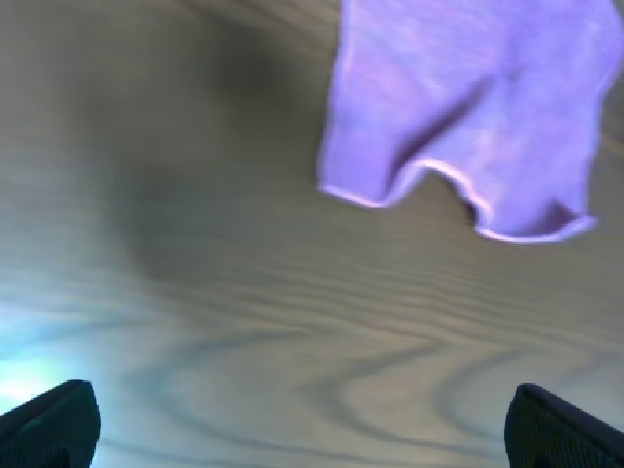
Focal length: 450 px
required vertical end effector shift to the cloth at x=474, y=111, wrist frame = 2.1 cm up
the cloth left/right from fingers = 12.3 cm right
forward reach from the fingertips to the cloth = 24.7 cm
